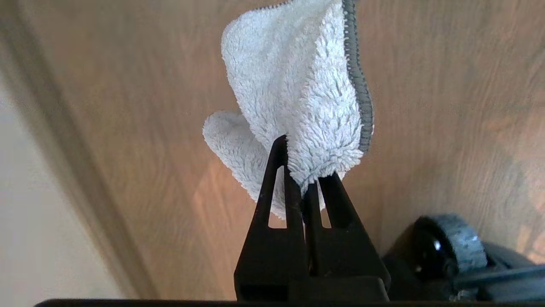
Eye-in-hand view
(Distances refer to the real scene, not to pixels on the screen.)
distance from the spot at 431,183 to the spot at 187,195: 46.5 cm
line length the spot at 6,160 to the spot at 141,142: 15.6 cm
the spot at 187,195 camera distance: 48.6 cm
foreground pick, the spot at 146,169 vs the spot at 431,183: the spot at 146,169
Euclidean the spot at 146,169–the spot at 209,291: 32.1 cm
